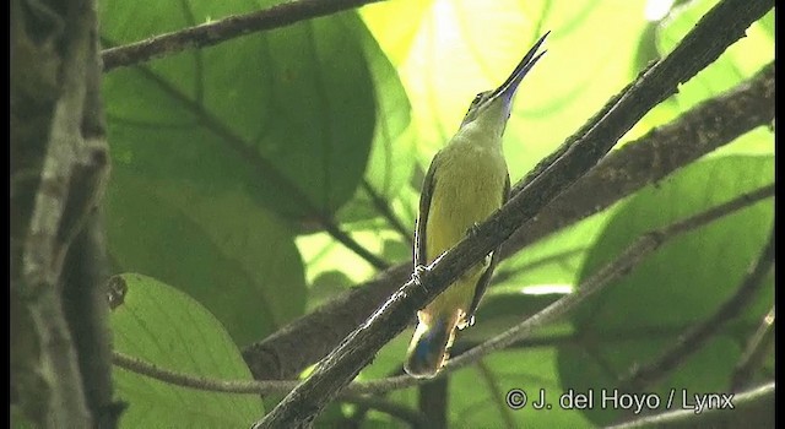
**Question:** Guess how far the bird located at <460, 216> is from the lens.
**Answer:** 0.575 m.

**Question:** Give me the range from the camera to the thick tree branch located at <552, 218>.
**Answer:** 0.603 m.

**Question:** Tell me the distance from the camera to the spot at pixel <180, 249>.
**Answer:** 0.572 m.

